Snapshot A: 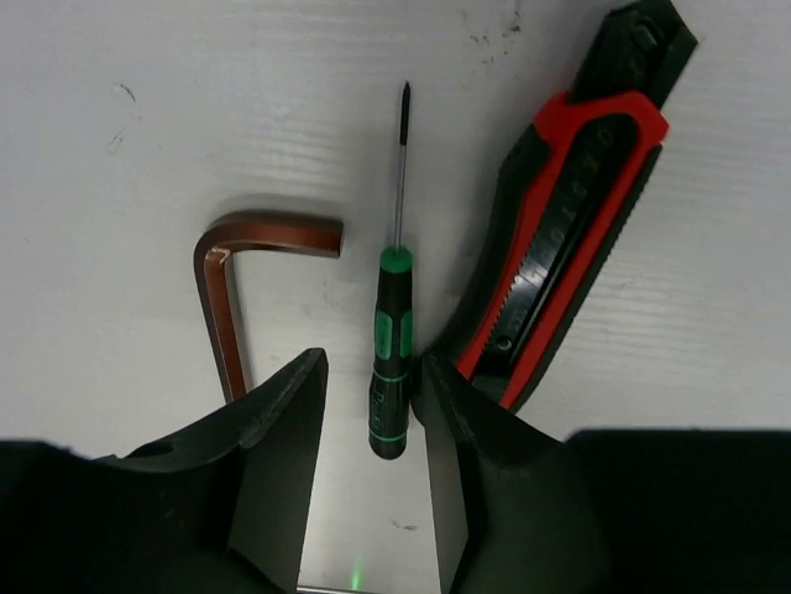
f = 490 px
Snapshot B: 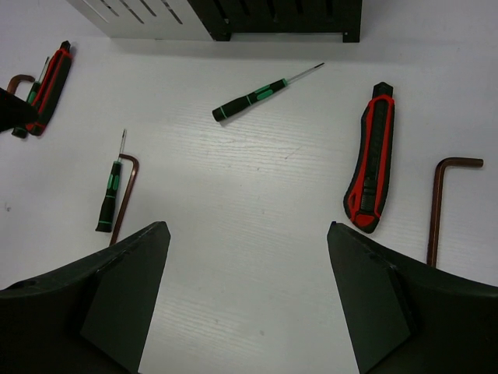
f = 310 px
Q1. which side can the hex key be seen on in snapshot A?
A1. Left

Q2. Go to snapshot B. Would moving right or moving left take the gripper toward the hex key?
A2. Right

